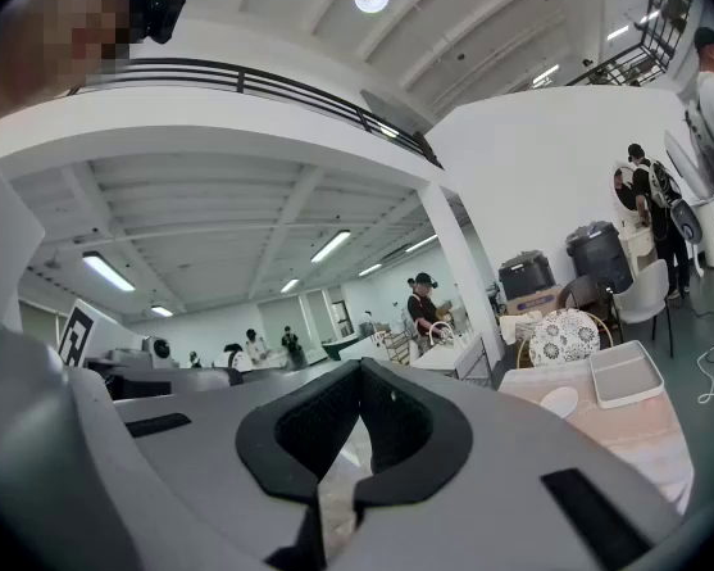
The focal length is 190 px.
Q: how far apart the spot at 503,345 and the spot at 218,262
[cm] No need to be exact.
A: 427 centimetres.
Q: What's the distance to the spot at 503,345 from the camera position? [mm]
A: 2016 millimetres.
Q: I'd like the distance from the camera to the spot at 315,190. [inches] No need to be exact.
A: 79 inches.
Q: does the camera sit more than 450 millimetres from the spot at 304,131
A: Yes.
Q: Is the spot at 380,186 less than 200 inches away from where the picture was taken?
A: Yes.
